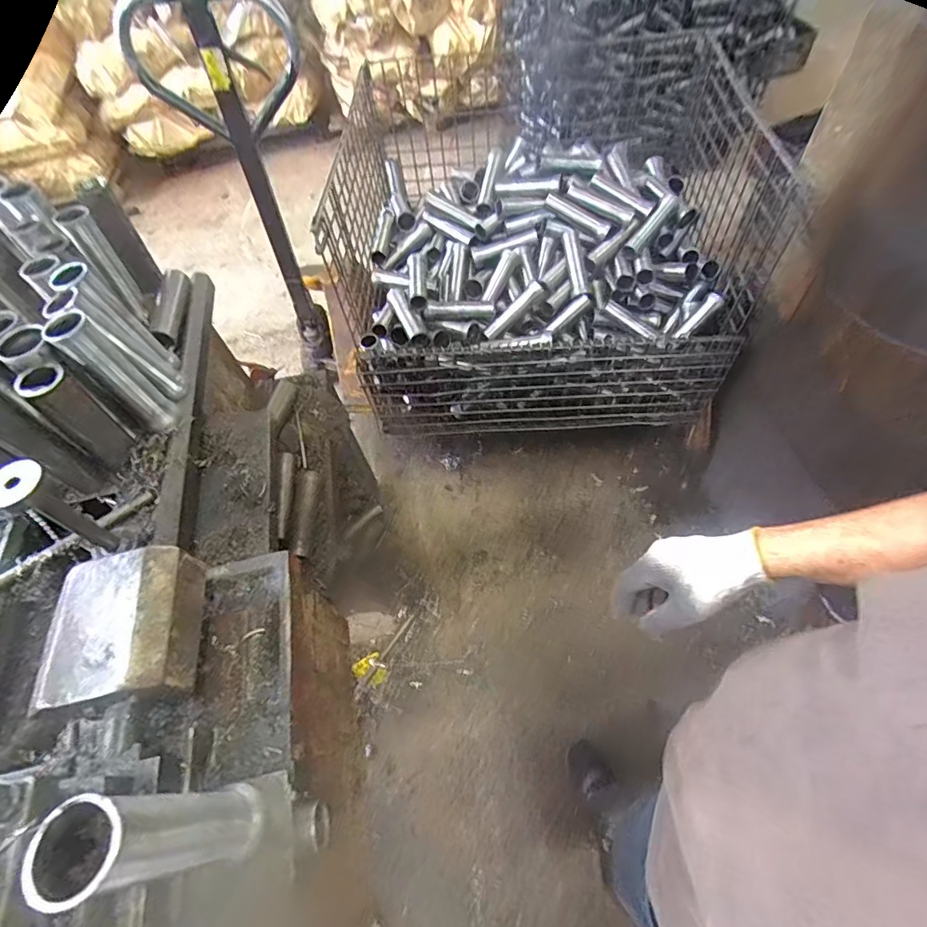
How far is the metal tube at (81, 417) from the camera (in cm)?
64.3
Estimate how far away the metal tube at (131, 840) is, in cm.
34.9
